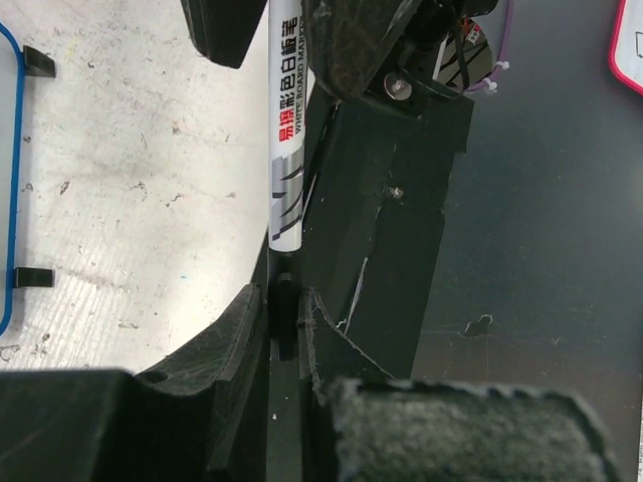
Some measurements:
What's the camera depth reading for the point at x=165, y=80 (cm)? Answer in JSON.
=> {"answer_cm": 35.4}
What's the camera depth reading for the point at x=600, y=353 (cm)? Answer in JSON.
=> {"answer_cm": 47.1}
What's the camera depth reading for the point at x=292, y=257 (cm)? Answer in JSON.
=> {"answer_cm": 13.0}
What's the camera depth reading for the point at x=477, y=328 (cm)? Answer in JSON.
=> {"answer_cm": 42.1}
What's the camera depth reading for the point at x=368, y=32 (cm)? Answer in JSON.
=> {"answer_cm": 8.7}
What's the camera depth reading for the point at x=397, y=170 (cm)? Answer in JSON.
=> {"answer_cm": 41.8}
